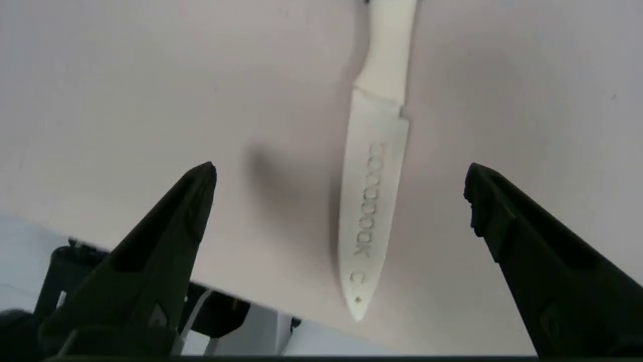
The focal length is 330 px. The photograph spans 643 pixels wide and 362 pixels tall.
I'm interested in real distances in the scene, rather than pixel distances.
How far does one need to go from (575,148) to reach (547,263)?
10.0 centimetres

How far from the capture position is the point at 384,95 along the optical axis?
13.9 cm

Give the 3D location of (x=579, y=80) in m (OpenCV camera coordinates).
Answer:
(0.114, -0.044, 0.143)

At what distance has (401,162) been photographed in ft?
0.485

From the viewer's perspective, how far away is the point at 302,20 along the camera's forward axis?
133mm

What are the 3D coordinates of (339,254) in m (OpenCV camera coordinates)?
(0.009, 0.035, 0.155)

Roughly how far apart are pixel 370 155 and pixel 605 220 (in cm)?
12.3

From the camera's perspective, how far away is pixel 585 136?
14.9 cm

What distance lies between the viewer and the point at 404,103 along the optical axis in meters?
0.142

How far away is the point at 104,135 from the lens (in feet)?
0.463

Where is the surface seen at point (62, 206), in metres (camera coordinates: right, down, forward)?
(-0.117, 0.012, 0.148)

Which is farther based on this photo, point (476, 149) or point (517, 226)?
point (476, 149)

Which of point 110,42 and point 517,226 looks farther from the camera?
point 110,42

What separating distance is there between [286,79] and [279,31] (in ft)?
0.063

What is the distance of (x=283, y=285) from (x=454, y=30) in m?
0.138

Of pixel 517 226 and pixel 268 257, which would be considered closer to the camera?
pixel 517 226

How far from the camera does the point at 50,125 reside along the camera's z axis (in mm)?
140

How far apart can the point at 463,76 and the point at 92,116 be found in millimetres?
159

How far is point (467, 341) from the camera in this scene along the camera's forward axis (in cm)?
17.3

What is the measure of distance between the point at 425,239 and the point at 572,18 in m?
0.113

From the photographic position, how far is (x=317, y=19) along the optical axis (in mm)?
133
